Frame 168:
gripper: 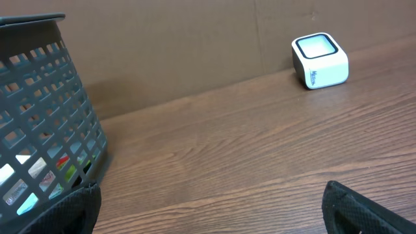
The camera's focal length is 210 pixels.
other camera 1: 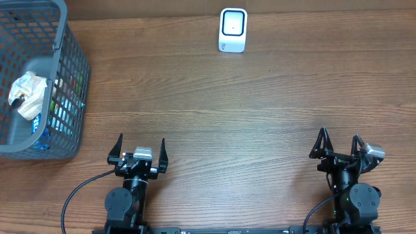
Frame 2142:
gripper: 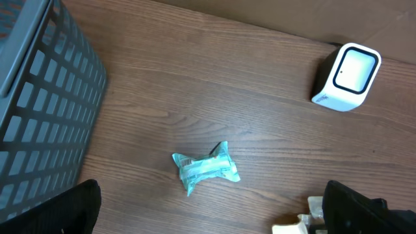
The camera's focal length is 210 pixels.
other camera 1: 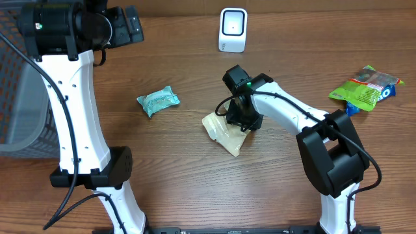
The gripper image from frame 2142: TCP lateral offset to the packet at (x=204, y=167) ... left by 0.3 inches
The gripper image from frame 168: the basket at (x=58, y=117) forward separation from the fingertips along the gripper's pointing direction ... 8.0 inches
